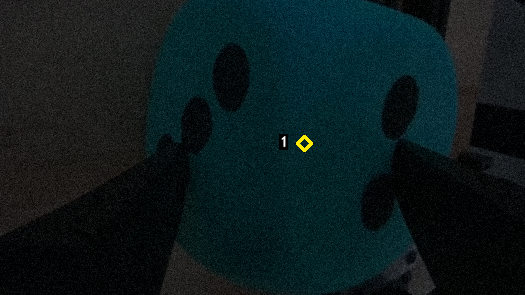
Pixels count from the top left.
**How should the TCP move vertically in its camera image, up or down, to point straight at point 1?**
up

